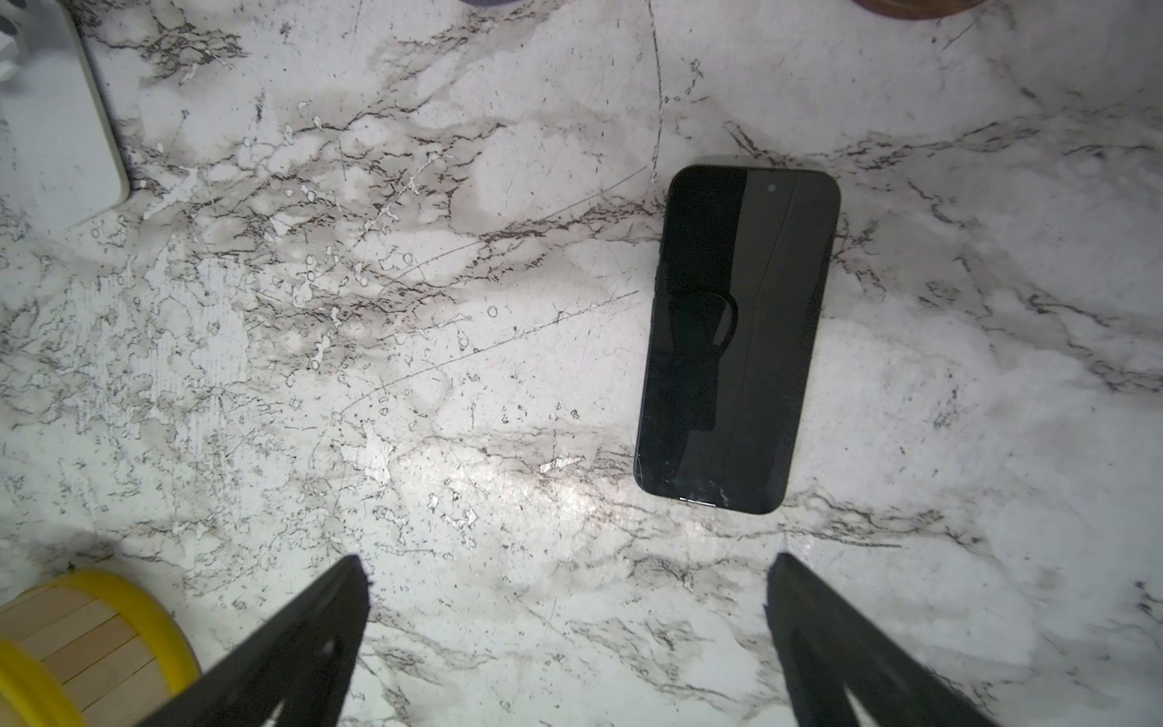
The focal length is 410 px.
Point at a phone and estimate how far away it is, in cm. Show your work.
Pixel: (748, 228)
Endpoints: (652, 318), (812, 347)
Apparent size = √((812 − 652)² + (347 − 318)²) = 163 px
Physical size ≈ 7.0 cm
Depth = focal length × physical size / apparent size = 410 × 7.0 / 163 = 17.6 cm
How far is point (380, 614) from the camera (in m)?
0.245
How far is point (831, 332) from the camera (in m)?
0.184
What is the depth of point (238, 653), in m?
0.066
